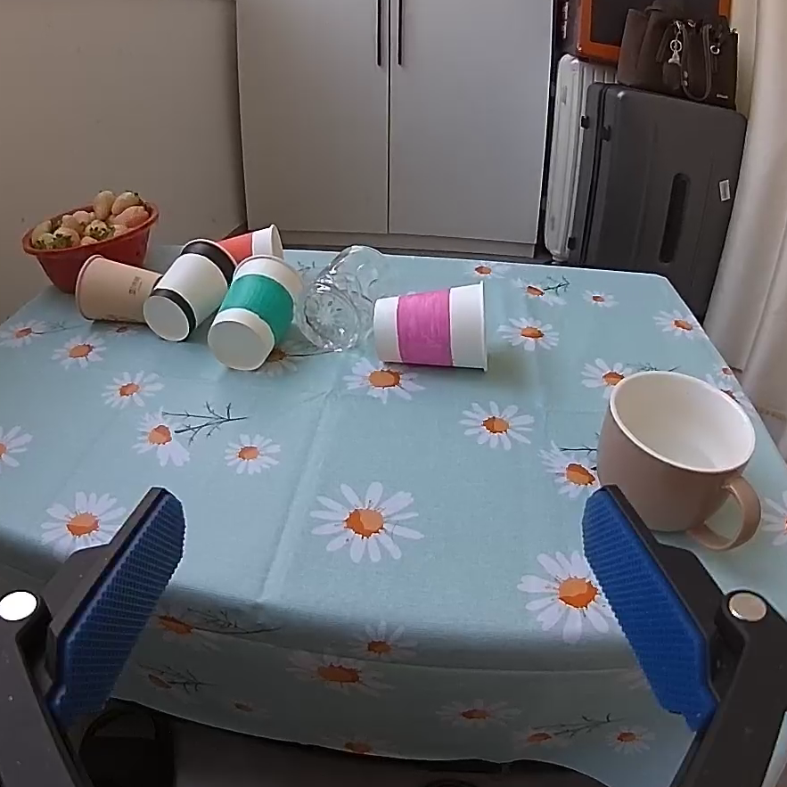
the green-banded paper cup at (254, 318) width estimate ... 2.5 inches
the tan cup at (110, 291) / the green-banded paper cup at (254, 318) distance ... 7.3 inches
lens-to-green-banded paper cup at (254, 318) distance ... 17.5 inches
